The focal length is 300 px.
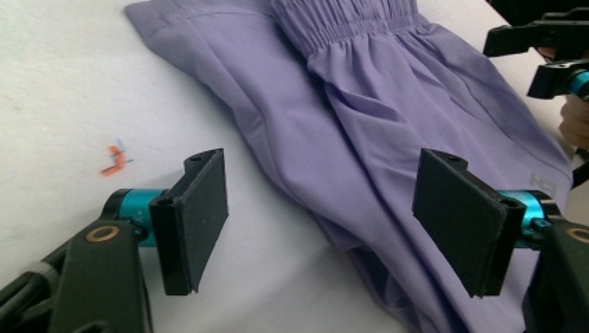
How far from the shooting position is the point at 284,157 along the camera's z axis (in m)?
0.111

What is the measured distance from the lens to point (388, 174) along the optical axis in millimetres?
116

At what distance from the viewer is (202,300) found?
8.9cm

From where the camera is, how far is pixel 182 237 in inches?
2.48

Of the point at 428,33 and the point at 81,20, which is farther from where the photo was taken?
the point at 428,33

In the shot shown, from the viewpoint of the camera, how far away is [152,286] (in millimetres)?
78

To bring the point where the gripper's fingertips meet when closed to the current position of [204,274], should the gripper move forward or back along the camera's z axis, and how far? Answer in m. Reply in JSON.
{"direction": "back", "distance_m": 0.020}

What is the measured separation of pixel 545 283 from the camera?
62mm

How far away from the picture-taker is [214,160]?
3.24 inches

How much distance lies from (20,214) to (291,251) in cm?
8.0

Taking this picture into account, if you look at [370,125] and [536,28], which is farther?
[536,28]

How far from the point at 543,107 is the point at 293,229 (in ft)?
1.181

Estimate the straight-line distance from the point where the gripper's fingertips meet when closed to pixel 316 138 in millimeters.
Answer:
20

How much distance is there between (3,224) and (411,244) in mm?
119

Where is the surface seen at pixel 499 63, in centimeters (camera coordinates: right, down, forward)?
(23.2, -11.7, 33.8)

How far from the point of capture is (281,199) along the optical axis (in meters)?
0.120

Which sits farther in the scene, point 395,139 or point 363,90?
point 363,90

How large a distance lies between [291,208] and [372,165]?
36 millimetres

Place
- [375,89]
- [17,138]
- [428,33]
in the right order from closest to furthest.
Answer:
[17,138], [375,89], [428,33]

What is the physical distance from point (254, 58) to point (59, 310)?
0.113 meters

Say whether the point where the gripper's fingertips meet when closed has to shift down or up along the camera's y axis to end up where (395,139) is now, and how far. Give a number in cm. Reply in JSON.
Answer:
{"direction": "up", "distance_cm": 1.8}

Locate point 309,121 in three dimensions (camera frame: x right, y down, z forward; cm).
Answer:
(0.6, -1.9, 12.4)

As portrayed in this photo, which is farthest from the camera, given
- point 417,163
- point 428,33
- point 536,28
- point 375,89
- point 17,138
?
point 536,28

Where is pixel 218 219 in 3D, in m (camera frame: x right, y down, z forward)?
(-0.022, 0.015, 0.085)

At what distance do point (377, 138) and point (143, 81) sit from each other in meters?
0.096

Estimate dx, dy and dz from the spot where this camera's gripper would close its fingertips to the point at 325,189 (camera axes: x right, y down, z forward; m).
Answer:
(0.002, 0.001, -0.004)

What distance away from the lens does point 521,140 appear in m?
0.216
